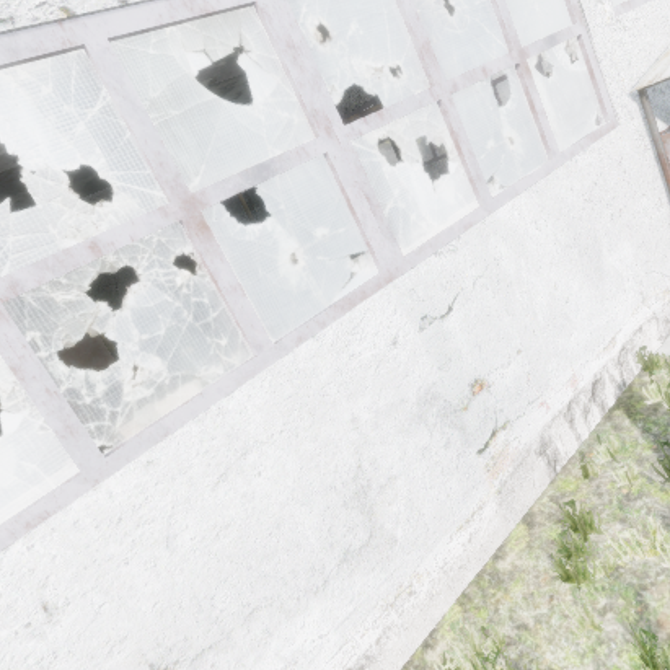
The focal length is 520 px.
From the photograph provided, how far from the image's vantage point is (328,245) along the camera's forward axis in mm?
16276

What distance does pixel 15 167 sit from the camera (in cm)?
1191

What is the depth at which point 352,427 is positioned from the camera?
4.10 m

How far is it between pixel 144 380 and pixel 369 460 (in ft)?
21.5

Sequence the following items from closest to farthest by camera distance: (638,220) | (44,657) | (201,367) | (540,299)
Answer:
(44,657) → (540,299) → (638,220) → (201,367)

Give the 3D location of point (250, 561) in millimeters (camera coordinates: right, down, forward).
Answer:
(-575, 1535, 3658)

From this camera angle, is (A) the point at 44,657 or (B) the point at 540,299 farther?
(B) the point at 540,299

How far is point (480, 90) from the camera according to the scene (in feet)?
42.2

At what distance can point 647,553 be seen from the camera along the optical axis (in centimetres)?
415

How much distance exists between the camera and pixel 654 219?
6.57 meters

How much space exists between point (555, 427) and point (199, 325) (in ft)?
44.5

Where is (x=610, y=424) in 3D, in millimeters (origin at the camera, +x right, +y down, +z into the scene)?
(3017, 969, 5728)

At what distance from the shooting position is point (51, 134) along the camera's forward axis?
35.7 ft

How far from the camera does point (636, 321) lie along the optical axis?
20.7 ft

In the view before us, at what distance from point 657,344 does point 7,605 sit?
23.0 ft

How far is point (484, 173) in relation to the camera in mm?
14071

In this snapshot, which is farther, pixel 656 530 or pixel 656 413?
pixel 656 413

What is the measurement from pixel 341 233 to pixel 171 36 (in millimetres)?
7554

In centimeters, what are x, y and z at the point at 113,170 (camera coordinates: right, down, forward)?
(-744, -556, 1734)

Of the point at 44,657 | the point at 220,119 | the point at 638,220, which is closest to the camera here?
the point at 44,657

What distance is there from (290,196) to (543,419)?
24.8 metres

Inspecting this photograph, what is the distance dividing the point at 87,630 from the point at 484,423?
3.44m

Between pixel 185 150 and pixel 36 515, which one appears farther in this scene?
pixel 185 150
